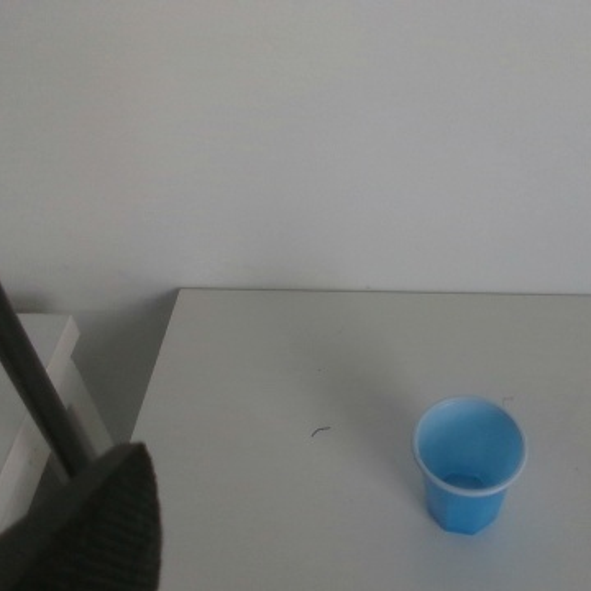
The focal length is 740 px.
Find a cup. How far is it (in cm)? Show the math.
Location: (468, 442)
Edges: (457, 398), (488, 524)
Apparent span = √((488 - 457)² + (524 - 398)²) = 130 px
Real span ≈ 8.4 cm
Distance from the camera = focal length · real span / apparent span = 740 · 8.4 / 130 = 47.8 cm
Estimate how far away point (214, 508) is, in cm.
52.2
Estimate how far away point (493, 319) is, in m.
0.64
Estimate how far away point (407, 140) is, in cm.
54.8
